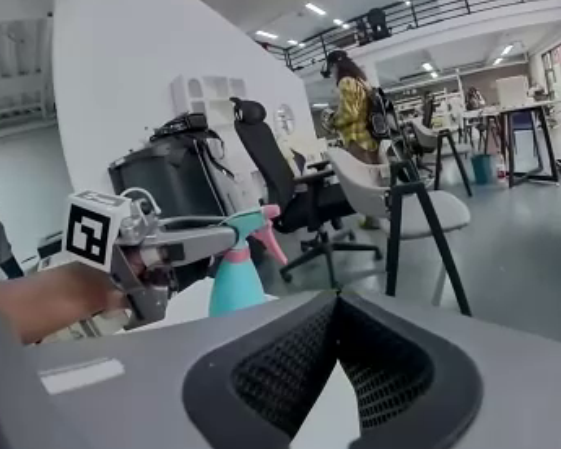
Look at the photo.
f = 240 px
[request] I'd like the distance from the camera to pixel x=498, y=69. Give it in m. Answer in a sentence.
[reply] The photo places pixel x=498, y=69 at a depth of 5.0 m.
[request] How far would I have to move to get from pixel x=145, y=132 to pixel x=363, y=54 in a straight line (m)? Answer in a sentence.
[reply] Pixel x=145, y=132 and pixel x=363, y=54 sit about 5.2 m from each other.
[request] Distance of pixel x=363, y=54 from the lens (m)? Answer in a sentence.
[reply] The range from the camera to pixel x=363, y=54 is 4.7 m.
